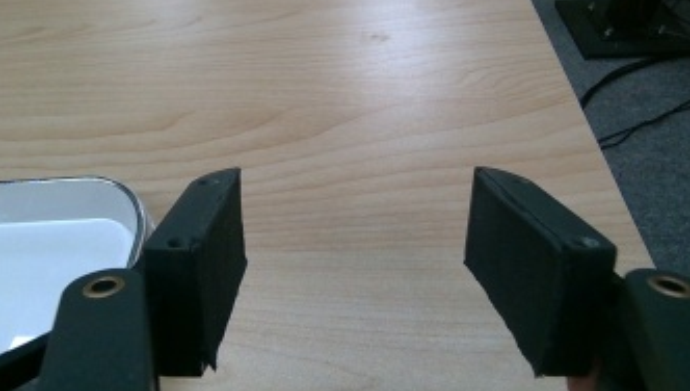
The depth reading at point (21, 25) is 30.7 cm.
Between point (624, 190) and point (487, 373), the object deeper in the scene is point (624, 190).
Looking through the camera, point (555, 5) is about 142.1 cm away.
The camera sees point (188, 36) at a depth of 28.4 cm.
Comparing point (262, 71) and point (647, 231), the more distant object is point (647, 231).
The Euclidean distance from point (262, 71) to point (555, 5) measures 146.1 cm.
